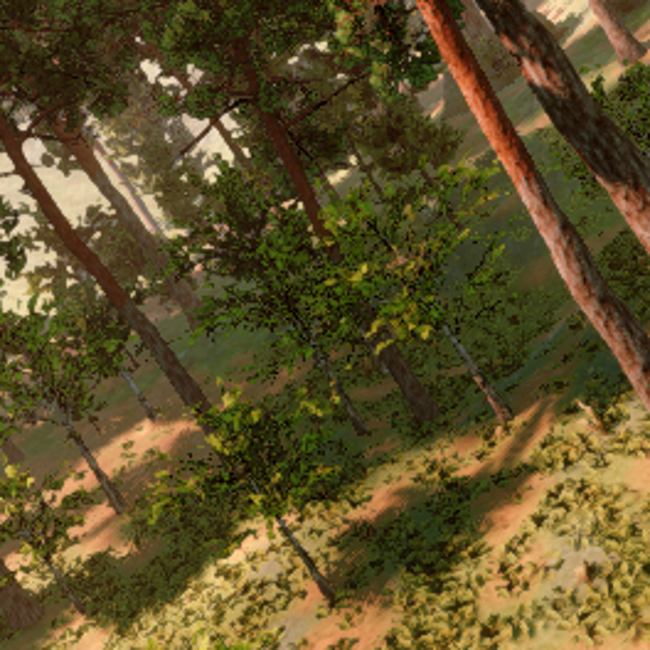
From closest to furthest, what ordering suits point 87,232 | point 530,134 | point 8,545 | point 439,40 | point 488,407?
point 439,40
point 488,407
point 8,545
point 530,134
point 87,232

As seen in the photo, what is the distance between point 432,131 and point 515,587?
1013 inches

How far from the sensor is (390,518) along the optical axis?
20.8 m

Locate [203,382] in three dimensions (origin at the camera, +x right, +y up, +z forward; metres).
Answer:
(-6.37, -2.79, 39.69)

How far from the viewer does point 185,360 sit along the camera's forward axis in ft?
141

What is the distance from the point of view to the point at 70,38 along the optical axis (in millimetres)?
24253

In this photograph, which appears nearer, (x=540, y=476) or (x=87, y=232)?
(x=540, y=476)

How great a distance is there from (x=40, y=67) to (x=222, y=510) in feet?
53.4

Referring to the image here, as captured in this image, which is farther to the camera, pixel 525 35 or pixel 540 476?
pixel 540 476

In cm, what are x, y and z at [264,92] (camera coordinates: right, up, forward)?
(-167, 617, 2026)

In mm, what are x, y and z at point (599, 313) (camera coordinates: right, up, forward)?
(4530, 265, 14100)

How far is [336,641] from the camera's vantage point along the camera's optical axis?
17278 mm

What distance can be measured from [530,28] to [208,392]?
26.4m

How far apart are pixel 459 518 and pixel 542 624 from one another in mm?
4719

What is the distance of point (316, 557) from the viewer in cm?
2072

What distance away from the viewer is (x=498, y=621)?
1506 centimetres

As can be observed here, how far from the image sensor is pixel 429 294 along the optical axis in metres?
19.3

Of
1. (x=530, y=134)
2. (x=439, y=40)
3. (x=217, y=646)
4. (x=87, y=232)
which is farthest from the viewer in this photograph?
(x=87, y=232)

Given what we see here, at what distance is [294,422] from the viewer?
741 inches

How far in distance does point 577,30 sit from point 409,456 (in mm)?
43328

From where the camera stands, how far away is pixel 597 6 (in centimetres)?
3559

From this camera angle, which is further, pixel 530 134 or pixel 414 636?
pixel 530 134

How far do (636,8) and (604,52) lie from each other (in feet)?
13.1
